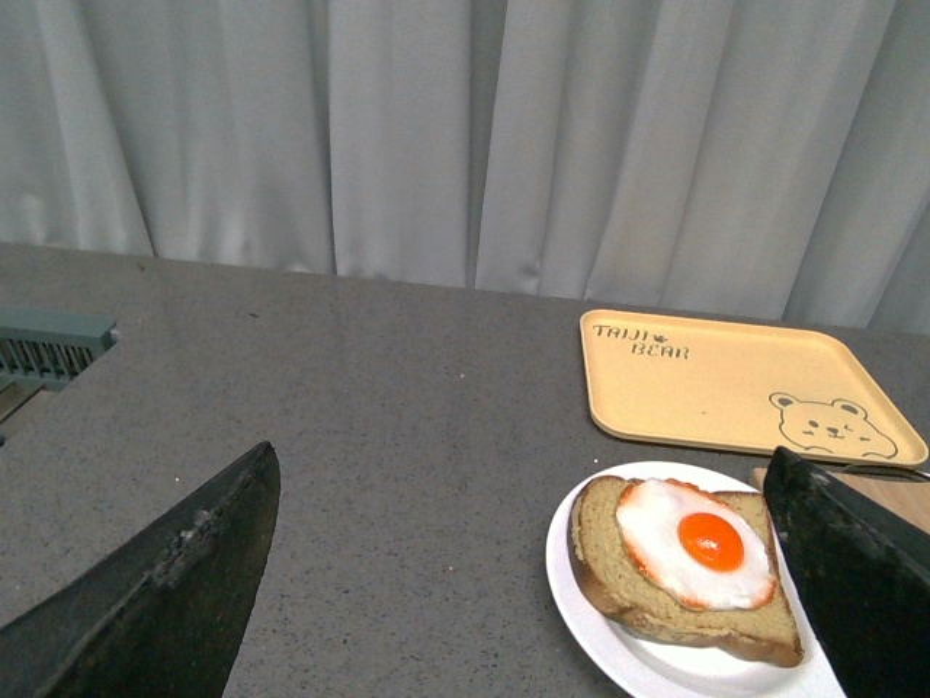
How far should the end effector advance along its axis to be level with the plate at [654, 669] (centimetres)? 11.8 centimetres
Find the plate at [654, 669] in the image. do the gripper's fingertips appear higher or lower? higher
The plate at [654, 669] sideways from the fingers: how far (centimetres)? right: 10.0 centimetres
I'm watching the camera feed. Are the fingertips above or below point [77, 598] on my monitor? above
